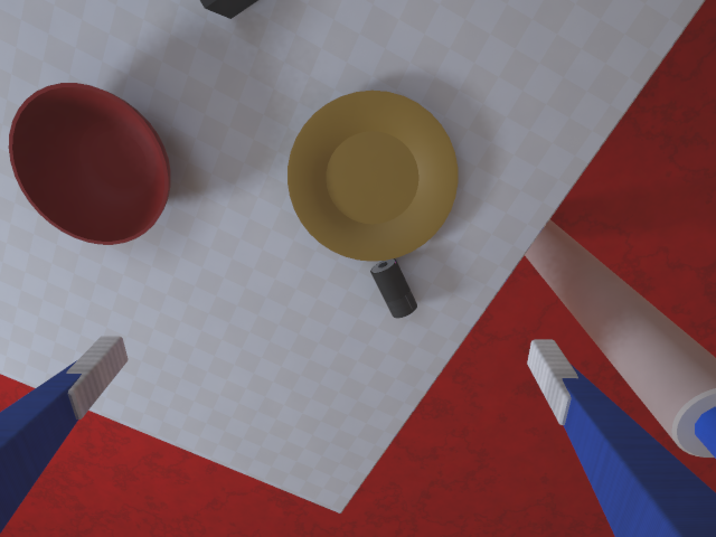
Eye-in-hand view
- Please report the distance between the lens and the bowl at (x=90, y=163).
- roughly 399 mm
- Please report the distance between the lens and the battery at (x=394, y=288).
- roughly 405 mm
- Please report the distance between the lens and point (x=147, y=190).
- roughly 404 mm
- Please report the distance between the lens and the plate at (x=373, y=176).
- roughly 389 mm
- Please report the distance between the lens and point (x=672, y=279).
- roughly 1116 mm
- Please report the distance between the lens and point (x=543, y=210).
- roughly 397 mm
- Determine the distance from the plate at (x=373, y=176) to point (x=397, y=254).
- roughly 72 mm
